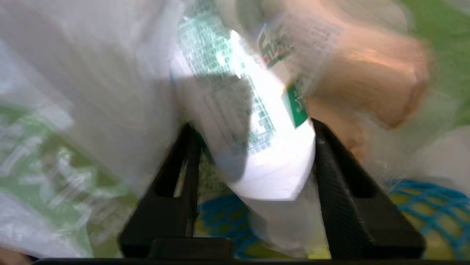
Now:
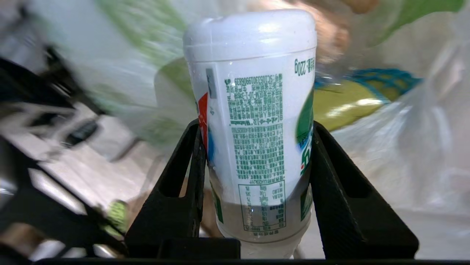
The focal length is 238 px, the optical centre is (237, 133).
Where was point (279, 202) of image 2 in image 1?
moved
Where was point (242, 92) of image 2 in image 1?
moved
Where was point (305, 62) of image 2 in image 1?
moved
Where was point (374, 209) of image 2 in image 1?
on the gripper
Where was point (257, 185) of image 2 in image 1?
moved
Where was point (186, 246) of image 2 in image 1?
on the gripper
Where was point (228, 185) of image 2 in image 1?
moved
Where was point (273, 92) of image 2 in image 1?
moved
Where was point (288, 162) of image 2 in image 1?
moved
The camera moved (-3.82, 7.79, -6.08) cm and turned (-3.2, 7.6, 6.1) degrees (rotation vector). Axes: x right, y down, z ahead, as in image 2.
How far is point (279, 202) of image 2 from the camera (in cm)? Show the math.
Same point in image 1: it moved, so can't triangulate
Depth by eye ~ 8.7 cm
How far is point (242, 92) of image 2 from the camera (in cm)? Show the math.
Same point in image 1: it moved, so can't triangulate
Depth by eye ~ 7.1 cm
